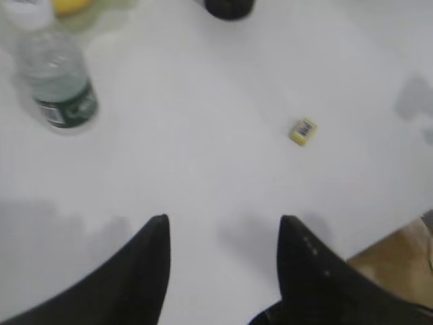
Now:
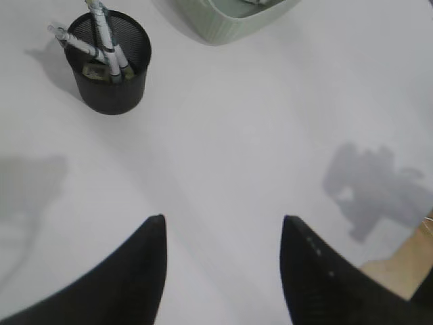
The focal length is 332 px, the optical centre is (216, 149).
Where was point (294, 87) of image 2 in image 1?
[385, 27]
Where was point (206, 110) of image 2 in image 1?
[302, 29]
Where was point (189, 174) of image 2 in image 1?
[281, 70]
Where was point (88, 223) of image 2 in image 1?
[192, 85]
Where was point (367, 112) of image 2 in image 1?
out of view
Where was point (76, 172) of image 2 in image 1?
[189, 49]
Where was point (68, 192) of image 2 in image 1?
[180, 60]
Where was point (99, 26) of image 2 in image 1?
out of view
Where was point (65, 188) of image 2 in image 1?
[179, 57]
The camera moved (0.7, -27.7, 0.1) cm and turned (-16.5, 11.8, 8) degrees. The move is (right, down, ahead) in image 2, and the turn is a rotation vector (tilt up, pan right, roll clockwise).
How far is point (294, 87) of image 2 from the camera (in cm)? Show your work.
Match in image 1: (385, 27)
Lens distortion: small
Without the rotation = (385, 27) rotated by (16.5, -11.8, -8) degrees = (300, -103)
Parallax in y = -103 - 87 = -190 px
Pixels from centre = -103 - 149 = -252 px
Depth = (focal length * move down - pixels from centre * move ahead) / parallax = (332 * (-27.7) - (-252) * 0.1) / (-190) = (-9196.4 - (-25.2)) / (-190) = -9171.2 / (-190) = 48.3 cm
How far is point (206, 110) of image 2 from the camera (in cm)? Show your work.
Match in image 1: (302, 29)
Lens distortion: small
Without the rotation = (302, 29) rotated by (16.5, -11.8, -8) degrees = (213, -98)
Parallax in y = -98 - 110 = -208 px
Pixels from centre = -98 - 149 = -247 px
Depth = (focal length * move down - pixels from centre * move ahead) / parallax = (332 * (-27.7) - (-247) * 0.1) / (-208) = (-9196.4 - (-24.7)) / (-208) = -9171.7 / (-208) = 44.1 cm
